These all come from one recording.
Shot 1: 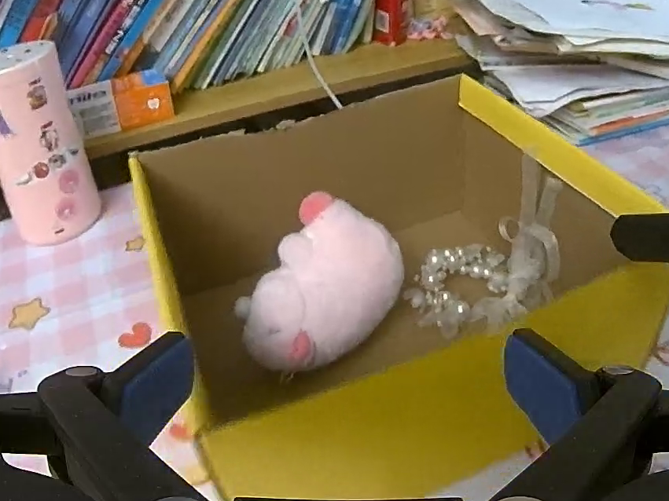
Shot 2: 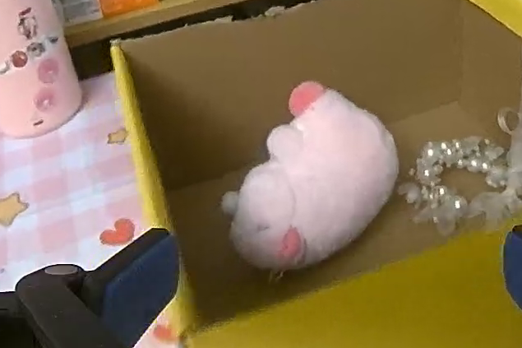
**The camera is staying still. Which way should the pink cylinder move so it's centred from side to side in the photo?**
right

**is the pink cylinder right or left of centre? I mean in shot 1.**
left

